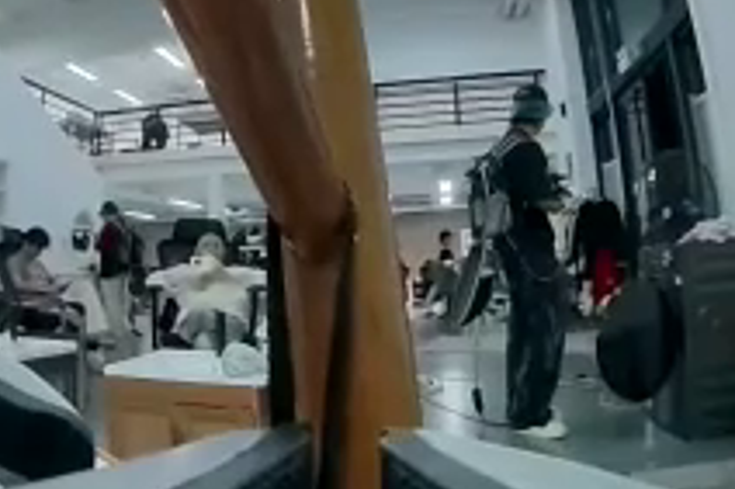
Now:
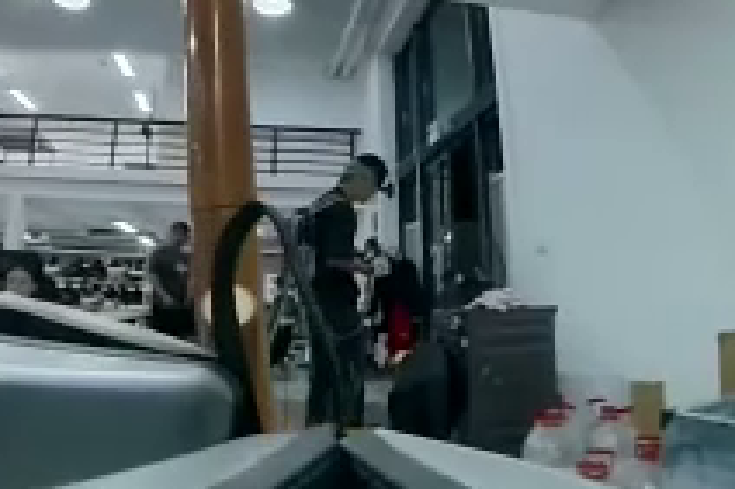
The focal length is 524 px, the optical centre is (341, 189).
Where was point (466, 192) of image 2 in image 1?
[667, 119]
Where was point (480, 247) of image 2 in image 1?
[688, 178]
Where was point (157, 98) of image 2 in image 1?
hidden
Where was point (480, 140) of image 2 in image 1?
[675, 60]
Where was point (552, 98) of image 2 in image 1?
out of view
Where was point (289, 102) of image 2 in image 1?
[465, 50]
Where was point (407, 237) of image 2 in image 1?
[606, 177]
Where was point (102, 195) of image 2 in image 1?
hidden
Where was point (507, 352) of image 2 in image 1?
[727, 289]
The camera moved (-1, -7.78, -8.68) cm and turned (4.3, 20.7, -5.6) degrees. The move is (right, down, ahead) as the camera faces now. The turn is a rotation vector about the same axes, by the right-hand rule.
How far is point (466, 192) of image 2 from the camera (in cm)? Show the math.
Same point in image 1: (667, 119)
Lens distortion: too large to triangulate
Depth ≈ 463.0 cm
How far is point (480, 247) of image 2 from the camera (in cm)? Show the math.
Same point in image 1: (688, 178)
Lens distortion: too large to triangulate
Depth ≈ 377.4 cm
